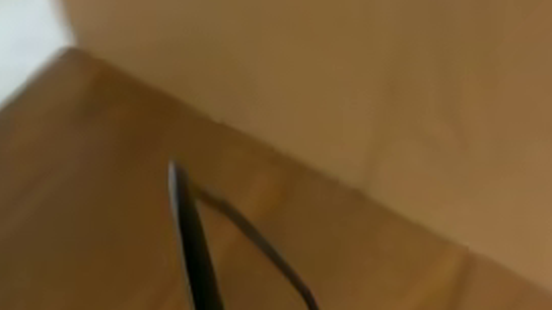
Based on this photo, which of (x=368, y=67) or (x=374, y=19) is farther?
(x=368, y=67)

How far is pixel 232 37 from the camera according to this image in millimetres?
635

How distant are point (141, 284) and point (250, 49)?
0.819 ft

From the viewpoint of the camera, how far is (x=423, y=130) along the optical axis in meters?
0.580

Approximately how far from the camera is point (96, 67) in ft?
2.639

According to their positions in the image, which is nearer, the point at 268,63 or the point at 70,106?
the point at 268,63

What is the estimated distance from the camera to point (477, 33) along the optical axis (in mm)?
481

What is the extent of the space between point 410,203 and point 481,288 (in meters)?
0.104

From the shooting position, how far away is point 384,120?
1.970ft

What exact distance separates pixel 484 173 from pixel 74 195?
408mm

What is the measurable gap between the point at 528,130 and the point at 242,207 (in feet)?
0.947

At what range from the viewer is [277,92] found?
2.158 ft

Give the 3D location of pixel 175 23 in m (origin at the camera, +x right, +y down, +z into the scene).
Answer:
(-0.102, -0.131, 0.670)

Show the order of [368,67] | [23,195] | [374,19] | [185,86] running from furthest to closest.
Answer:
[185,86]
[23,195]
[368,67]
[374,19]

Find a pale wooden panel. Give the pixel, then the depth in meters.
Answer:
[488, 106], 0.522 meters

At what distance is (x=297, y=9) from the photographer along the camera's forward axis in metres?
0.563

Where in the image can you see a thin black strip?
(203, 288)

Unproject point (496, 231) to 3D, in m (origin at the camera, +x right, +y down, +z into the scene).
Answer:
(0.200, 0.072, 0.620)

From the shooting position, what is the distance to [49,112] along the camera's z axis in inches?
29.98
